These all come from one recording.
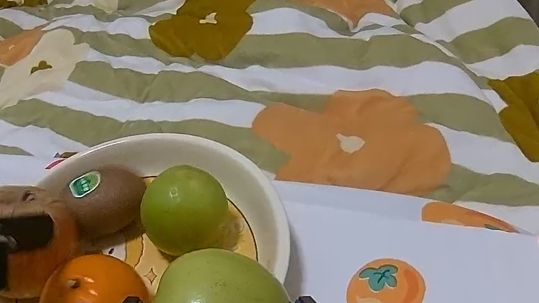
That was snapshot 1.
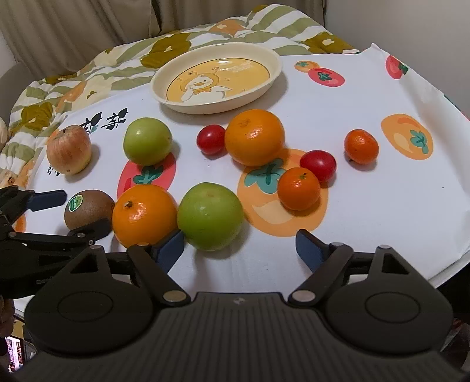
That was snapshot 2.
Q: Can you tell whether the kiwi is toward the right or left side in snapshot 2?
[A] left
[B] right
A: A
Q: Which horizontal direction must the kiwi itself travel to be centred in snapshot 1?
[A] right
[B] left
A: A
